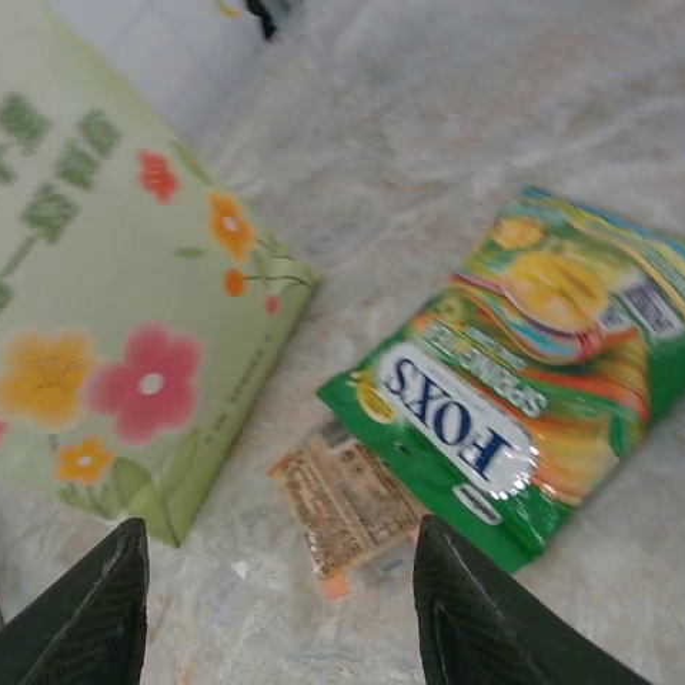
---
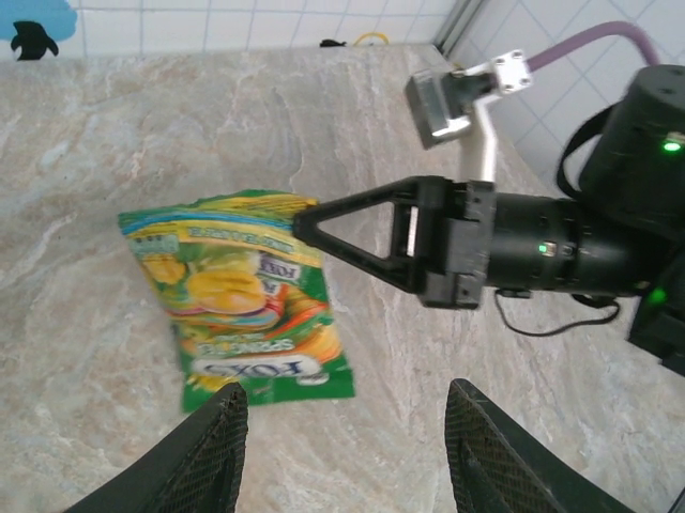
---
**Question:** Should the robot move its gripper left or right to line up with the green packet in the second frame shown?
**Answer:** left

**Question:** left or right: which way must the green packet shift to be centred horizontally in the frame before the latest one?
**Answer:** left

